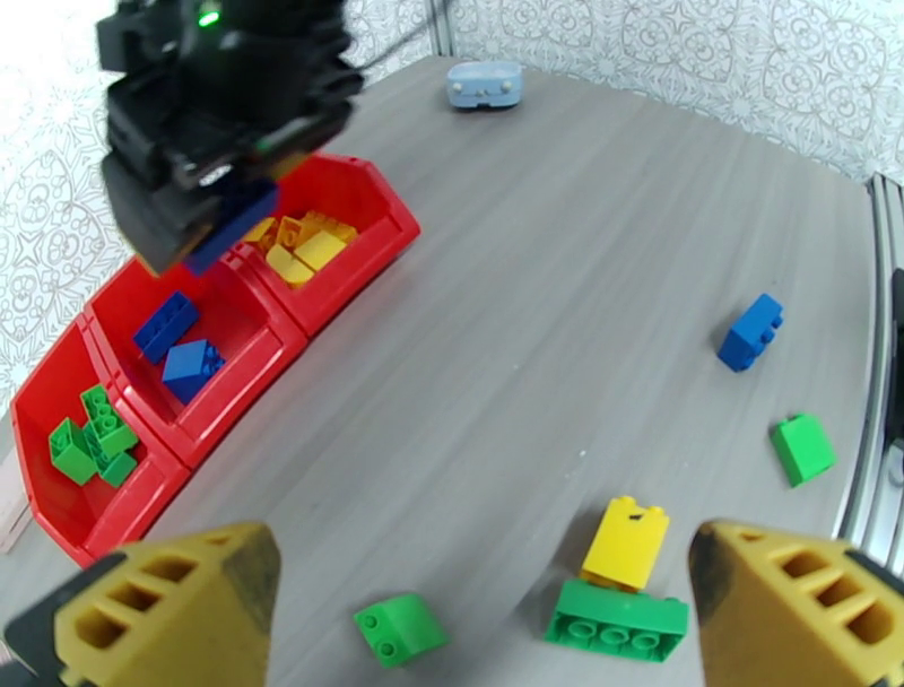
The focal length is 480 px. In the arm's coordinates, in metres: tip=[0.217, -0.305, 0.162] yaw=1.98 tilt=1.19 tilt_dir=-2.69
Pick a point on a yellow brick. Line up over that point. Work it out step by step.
Yellow brick: pixel (321, 246)
Going straight down, the gripper lands at: (507, 621)
Gap right in the picture ≈ -0.128 m
Gap up in the picture ≈ 0.252 m
Picture right, in the arm's axes = (cos(yaw), sin(yaw)) = (cos(1.98), sin(1.98)) = (-0.398, 0.917)
Picture up, in the arm's axes = (-sin(yaw), cos(yaw)) = (-0.917, -0.398)
Move = gap right * picture right + gap up * picture up = -0.128 * (-0.398, 0.917) + 0.252 * (-0.917, -0.398) = (-0.180, -0.218) m
Target = tip + move = (0.217, -0.305) + (-0.180, -0.218) = (0.037, -0.523) m
Length of the move = sqrt((-0.180)^2 + (-0.218)^2) = 0.283 m
Lined up before moving (within 0.02 m)? 0.283 >= 0.02, so no
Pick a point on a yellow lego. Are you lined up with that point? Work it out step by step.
Yellow lego: pixel (619, 562)
Going straight down, the gripper lands at: (507, 621)
Gap right in the picture ≈ 0.054 m
Gap up in the picture ≈ 0.021 m
Picture right, in the arm's axes = (cos(yaw), sin(yaw)) = (cos(1.98), sin(1.98)) = (-0.398, 0.917)
Picture up, in the arm's axes = (-sin(yaw), cos(yaw)) = (-0.917, -0.398)
Move = gap right * picture right + gap up * picture up = 0.054 * (-0.398, 0.917) + 0.021 * (-0.917, -0.398) = (-0.041, 0.041) m
Target = tip + move = (0.217, -0.305) + (-0.041, 0.041) = (0.176, -0.264) m
Length of the move = sqrt((-0.041)^2 + 0.041^2) = 0.058 m
Lined up (within 0.02 m)? 0.058 >= 0.02, so no
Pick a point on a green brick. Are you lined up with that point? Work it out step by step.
Green brick: pixel (594, 618)
Going straight down, the gripper lands at: (507, 621)
Gap right in the picture ≈ 0.040 m
Gap up in the picture ≈ -0.006 m
Picture right, in the arm's axes = (cos(yaw), sin(yaw)) = (cos(1.98), sin(1.98)) = (-0.398, 0.917)
Picture up, in the arm's axes = (-sin(yaw), cos(yaw)) = (-0.917, -0.398)
Move = gap right * picture right + gap up * picture up = 0.040 * (-0.398, 0.917) + (-0.006) * (-0.917, -0.398) = (-0.010, 0.039) m
Target = tip + move = (0.217, -0.305) + (-0.010, 0.039) = (0.207, -0.266) m
Length of the move = sqrt((-0.010)^2 + 0.039^2) = 0.040 m
Lined up (within 0.02 m)? 0.040 >= 0.02, so no
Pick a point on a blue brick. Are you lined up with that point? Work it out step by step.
Blue brick: pixel (176, 315)
Going straight down, the gripper lands at: (507, 621)
Gap right in the picture ≈ -0.264 m
Gap up in the picture ≈ 0.208 m
Picture right, in the arm's axes = (cos(yaw), sin(yaw)) = (cos(1.98), sin(1.98)) = (-0.398, 0.917)
Picture up, in the arm's axes = (-sin(yaw), cos(yaw)) = (-0.917, -0.398)
Move = gap right * picture right + gap up * picture up = -0.264 * (-0.398, 0.917) + 0.208 * (-0.917, -0.398) = (-0.086, -0.325) m
Target = tip + move = (0.217, -0.305) + (-0.086, -0.325) = (0.131, -0.630) m
Length of the move = sqrt((-0.086)^2 + (-0.325)^2) = 0.336 m
Lined up (within 0.02 m)? 0.336 >= 0.02, so no
